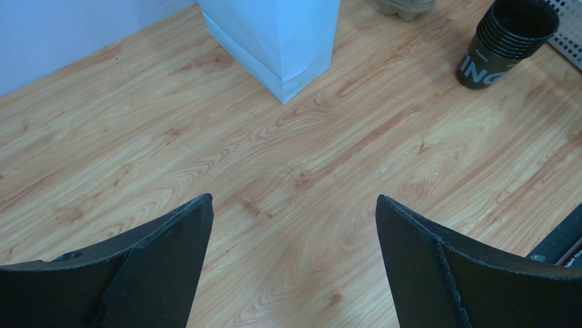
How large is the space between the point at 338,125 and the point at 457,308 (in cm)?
42.4

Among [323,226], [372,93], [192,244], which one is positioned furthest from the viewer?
[372,93]

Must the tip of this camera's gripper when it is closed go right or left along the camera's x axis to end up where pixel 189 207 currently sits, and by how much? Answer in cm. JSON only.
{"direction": "left", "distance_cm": 4.2}

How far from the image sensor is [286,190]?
1.452 feet

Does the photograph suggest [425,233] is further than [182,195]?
No

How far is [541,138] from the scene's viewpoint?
0.47 metres

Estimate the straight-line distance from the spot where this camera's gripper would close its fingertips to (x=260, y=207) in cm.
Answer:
29.0

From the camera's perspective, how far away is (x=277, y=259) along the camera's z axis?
0.41 m

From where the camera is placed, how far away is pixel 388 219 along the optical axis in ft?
0.42

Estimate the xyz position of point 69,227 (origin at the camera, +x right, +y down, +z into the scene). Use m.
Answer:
(-0.326, 0.087, 0.422)

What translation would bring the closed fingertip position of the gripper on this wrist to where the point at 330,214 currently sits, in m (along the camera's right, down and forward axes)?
(0.052, 0.050, 0.279)

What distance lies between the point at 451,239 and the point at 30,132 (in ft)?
2.06

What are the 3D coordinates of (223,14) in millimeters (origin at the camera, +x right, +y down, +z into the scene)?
(-105, -224, 431)

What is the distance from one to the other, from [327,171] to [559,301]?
406mm

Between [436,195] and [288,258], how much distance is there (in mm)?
238

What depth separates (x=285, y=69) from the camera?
42.6 cm

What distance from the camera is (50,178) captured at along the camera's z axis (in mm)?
450

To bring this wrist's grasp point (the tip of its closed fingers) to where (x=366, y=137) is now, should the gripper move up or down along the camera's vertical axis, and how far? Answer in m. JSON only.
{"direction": "up", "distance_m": 0.066}

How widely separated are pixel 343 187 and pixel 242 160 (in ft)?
0.53

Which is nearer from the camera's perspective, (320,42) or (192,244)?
(192,244)

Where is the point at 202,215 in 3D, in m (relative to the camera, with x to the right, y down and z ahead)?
(-0.041, 0.022, 0.132)

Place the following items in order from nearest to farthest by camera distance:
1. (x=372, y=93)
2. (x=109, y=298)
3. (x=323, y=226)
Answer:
(x=109, y=298) → (x=323, y=226) → (x=372, y=93)

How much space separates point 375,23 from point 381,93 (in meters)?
0.16

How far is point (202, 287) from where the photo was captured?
15.42 inches

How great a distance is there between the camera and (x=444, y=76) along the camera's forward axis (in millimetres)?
521

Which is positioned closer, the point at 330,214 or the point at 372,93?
the point at 330,214

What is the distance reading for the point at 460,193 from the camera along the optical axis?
1.441 feet
